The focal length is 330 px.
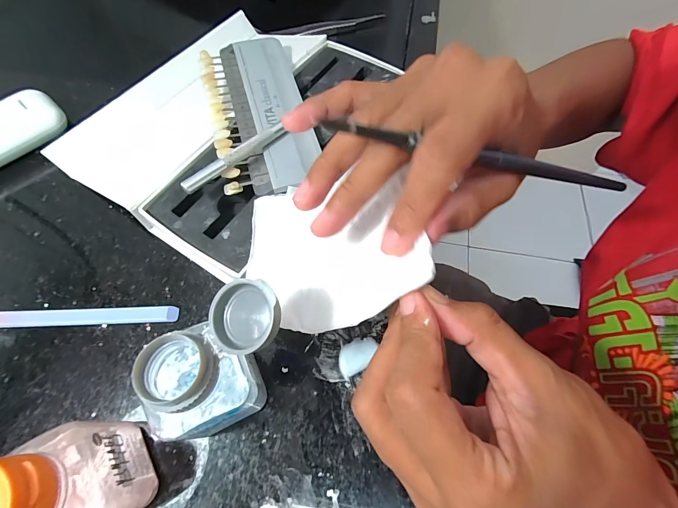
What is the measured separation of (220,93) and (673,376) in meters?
0.352

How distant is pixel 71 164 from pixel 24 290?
0.313 ft

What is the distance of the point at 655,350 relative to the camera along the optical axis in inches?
8.71

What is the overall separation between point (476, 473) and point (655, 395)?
0.195 meters

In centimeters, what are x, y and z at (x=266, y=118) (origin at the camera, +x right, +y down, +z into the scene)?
(-5.1, -9.5, 23.2)

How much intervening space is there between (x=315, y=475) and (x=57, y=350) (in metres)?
0.162

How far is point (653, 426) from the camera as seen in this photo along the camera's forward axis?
0.683 ft

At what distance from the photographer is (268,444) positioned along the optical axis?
17.1 centimetres

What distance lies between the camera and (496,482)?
0.337 feet

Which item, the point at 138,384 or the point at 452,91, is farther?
the point at 452,91

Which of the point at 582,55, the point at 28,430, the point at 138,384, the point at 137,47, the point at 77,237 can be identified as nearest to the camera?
the point at 138,384

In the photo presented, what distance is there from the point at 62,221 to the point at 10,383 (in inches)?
4.17

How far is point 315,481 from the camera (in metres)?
0.163

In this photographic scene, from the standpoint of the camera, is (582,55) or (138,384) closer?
(138,384)

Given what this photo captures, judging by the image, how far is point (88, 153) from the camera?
247 mm

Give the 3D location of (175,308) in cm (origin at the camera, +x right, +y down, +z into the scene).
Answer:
(-9.9, 3.3, 20.1)

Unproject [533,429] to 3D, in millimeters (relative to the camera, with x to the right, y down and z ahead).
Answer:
(71, 64, 120)

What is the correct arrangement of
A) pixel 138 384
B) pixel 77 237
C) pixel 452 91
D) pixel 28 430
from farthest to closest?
1. pixel 77 237
2. pixel 28 430
3. pixel 452 91
4. pixel 138 384

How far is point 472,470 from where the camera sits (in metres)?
0.103

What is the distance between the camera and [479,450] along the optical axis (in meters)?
0.108

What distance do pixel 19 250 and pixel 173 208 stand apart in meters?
0.112

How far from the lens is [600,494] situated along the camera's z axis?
114mm

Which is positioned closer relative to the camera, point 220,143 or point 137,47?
point 220,143
